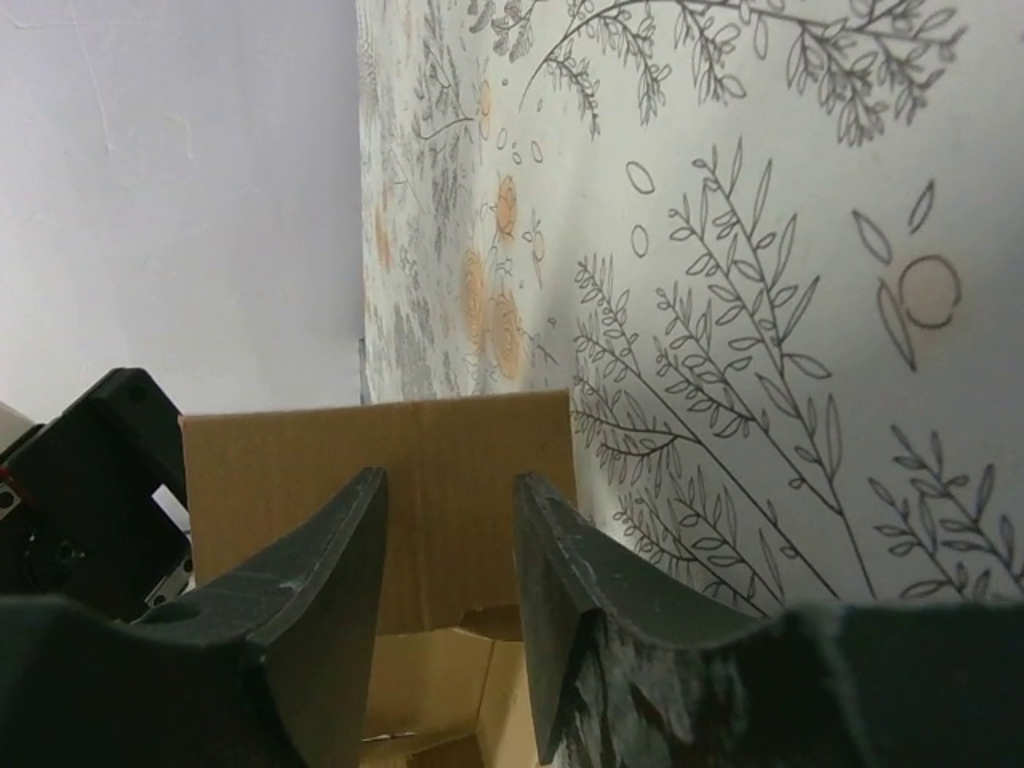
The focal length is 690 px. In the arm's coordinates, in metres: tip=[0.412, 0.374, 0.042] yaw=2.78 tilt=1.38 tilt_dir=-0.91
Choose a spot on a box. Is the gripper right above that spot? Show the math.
Box: at (453, 447)
Spot straight below the gripper: (449, 477)
Gap right in the image ≈ -0.005 m
Gap up in the image ≈ 0.005 m
Image right, in the arm's axes = (cos(yaw), sin(yaw)) = (cos(2.78), sin(2.78)) = (-0.935, 0.354)
Image up, in the arm's axes = (-sin(yaw), cos(yaw)) = (-0.354, -0.935)
Move = gap right · image right + gap up · image up = -0.005 · (-0.935, 0.354) + 0.005 · (-0.354, -0.935) = (0.003, -0.006) m
New position = tip + move = (0.412, 0.374) + (0.003, -0.006) = (0.415, 0.368) m
Distance to move = √(0.003² + (-0.006)²) = 0.007 m
Lined up (within 0.02 m)? 0.007 < 0.02, so yes
